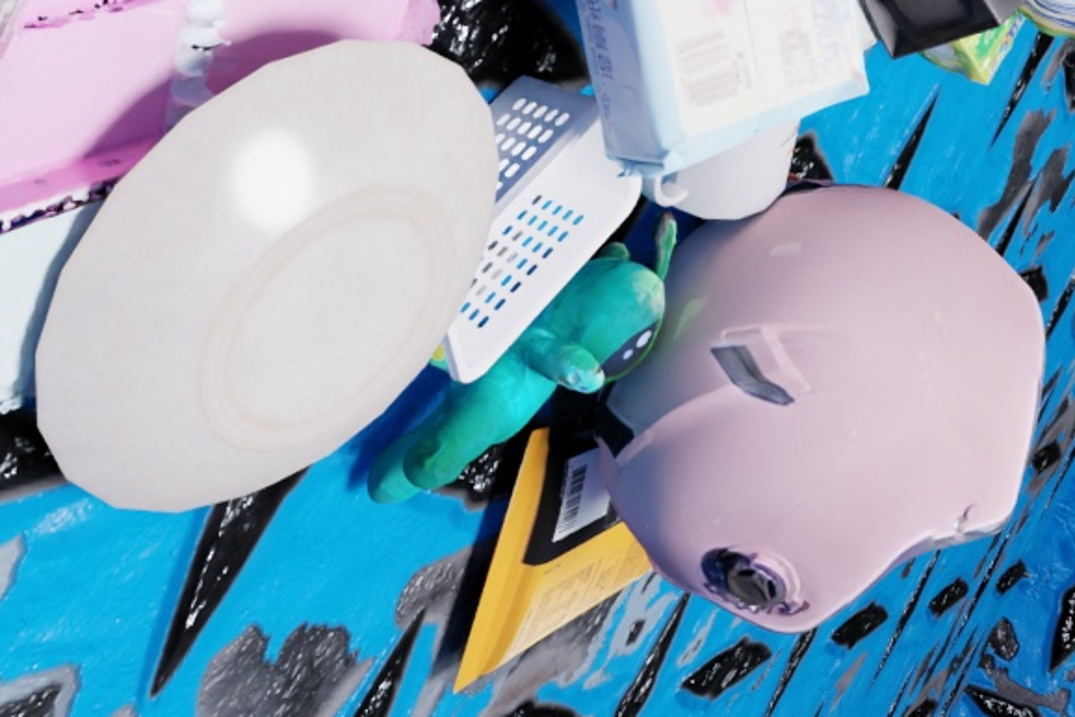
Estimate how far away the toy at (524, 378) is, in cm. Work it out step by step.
Opposite edges: (377, 502), (677, 223)
Real span: about 19.3 cm
Span in pixels = sqrt((677 - 377)^2 + (502 - 223)^2) = 410 px
Focal length: about 1700 px
Depth = focal length * real span / span in pixels = 1700 * 19.3 / 410 = 80.0 cm
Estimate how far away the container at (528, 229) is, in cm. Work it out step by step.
Opposite edges: (534, 77), (467, 382)
Real span: about 13.5 cm
Span in pixels = sqrt((534 - 467)^2 + (382 - 77)^2) = 312 px
Depth = focal length * real span / span in pixels = 1700 * 13.5 / 312 = 73.6 cm
